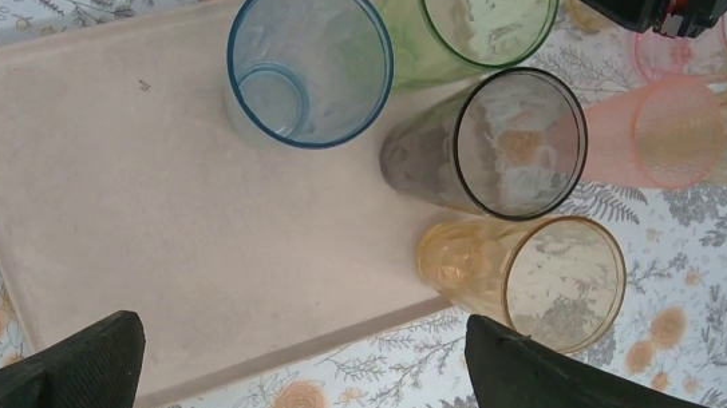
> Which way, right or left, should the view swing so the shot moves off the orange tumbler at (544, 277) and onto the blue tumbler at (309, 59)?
Left
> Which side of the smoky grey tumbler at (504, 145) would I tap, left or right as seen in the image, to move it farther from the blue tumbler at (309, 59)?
Left
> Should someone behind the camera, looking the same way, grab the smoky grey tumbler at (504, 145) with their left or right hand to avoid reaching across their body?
Right
